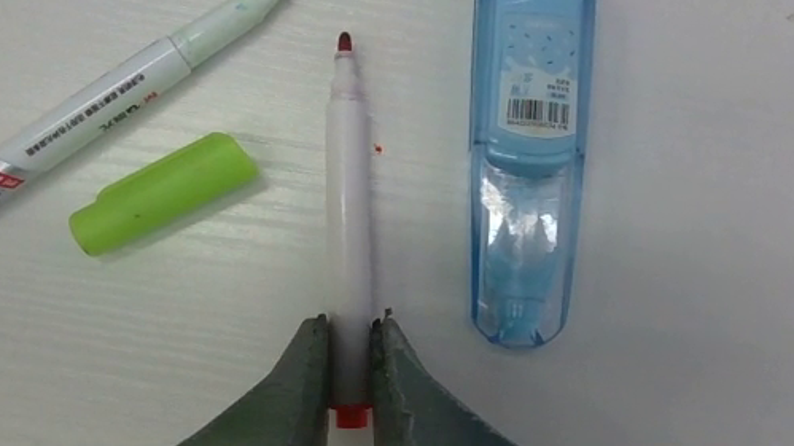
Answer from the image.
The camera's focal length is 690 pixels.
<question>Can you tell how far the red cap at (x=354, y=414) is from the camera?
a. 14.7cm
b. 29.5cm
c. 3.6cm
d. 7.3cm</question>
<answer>a.</answer>
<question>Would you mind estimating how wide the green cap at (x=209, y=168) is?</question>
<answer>1.3cm</answer>
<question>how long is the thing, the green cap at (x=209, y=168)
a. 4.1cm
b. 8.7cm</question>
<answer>a.</answer>
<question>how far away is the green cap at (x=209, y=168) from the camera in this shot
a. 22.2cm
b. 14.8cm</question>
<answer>b.</answer>
